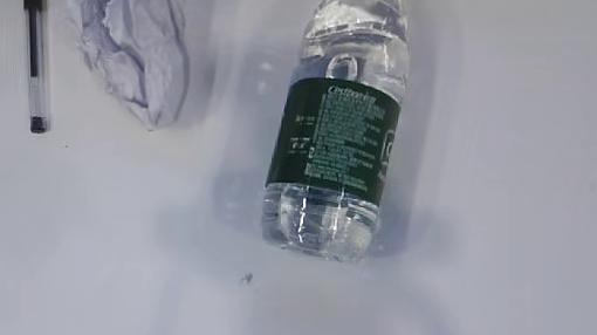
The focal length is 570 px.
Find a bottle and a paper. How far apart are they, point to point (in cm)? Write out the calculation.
Bottle: pixel (328, 166), depth ≈ 27.4 cm
Paper: pixel (128, 20), depth ≈ 32.2 cm
Gap in the image plane ≈ 13.8 cm
Depth gap = 32.2 - 27.4 = 4.8 cm
Total distance = √(gap in the image plane² + depth gap²) = √(13.8² + 4.8²) = 14.6 cm
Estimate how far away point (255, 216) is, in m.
0.34
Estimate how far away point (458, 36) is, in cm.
32.9
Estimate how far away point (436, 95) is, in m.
0.33
